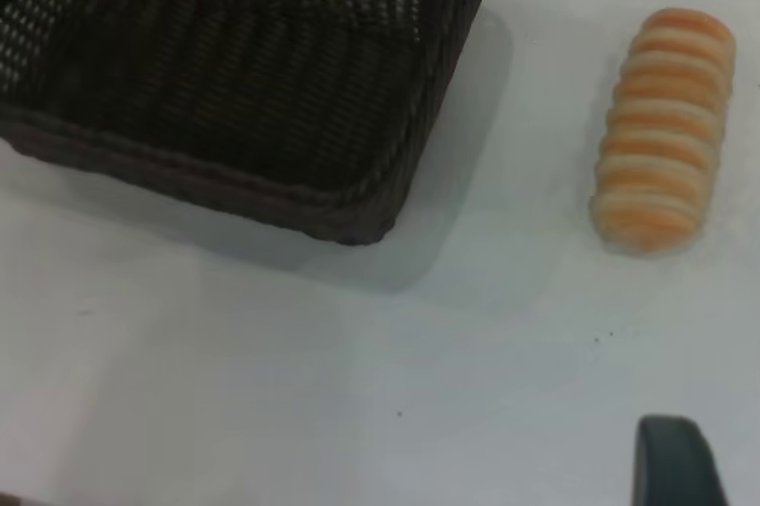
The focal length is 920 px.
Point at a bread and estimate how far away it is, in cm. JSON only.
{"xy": [663, 128], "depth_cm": 49.1}
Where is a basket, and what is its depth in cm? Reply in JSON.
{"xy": [228, 31], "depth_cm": 57.6}
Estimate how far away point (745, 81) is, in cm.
54.9
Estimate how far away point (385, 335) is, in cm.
50.7
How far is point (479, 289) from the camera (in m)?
0.51
